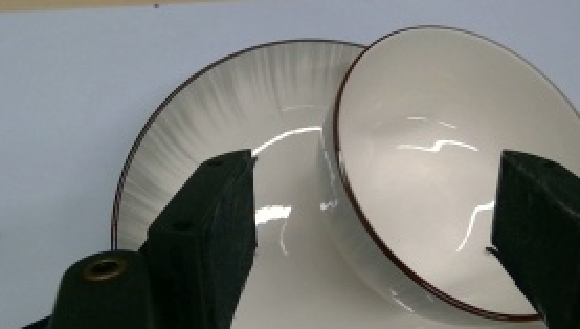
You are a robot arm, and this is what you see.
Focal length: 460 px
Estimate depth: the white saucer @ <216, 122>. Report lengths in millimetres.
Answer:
206 mm.
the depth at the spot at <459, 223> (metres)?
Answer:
0.212 m.
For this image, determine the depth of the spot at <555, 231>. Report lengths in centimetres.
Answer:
7.8 cm.
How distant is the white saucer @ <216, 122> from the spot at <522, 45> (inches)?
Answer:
8.8 in.
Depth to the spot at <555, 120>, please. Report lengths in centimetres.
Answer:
17.8 cm.
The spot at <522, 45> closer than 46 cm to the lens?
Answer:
Yes.
